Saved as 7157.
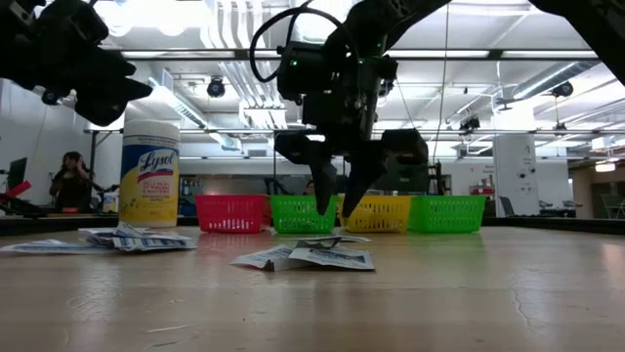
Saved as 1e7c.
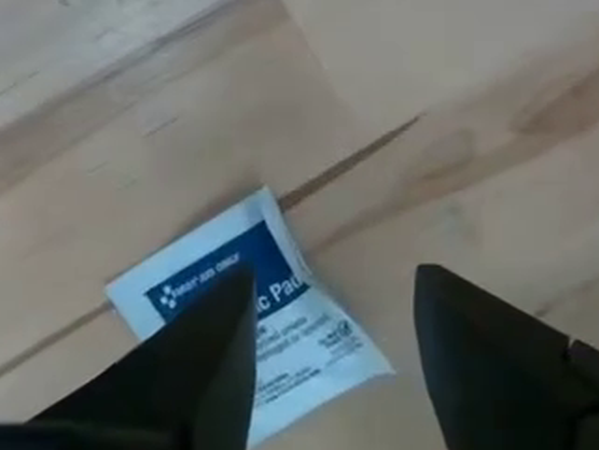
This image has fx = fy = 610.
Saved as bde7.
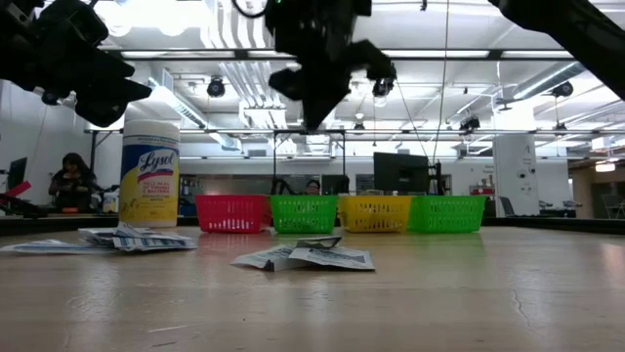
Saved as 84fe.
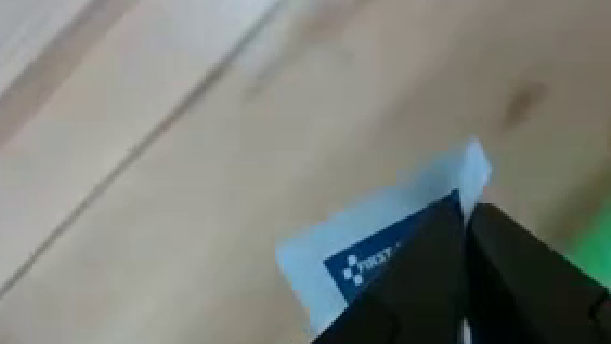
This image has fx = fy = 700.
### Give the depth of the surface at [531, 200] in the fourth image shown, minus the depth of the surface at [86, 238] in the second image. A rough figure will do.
0.11 meters

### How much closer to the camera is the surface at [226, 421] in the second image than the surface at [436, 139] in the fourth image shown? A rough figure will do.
0.16 meters

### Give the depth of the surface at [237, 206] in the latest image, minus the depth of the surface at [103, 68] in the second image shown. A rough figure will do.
0.12 meters

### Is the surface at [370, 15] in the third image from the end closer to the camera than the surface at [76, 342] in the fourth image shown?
yes

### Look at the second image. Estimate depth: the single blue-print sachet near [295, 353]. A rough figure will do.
0.14 meters

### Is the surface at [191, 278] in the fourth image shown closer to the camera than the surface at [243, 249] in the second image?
no

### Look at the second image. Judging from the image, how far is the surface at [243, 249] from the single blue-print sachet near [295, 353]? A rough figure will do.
0.03 meters

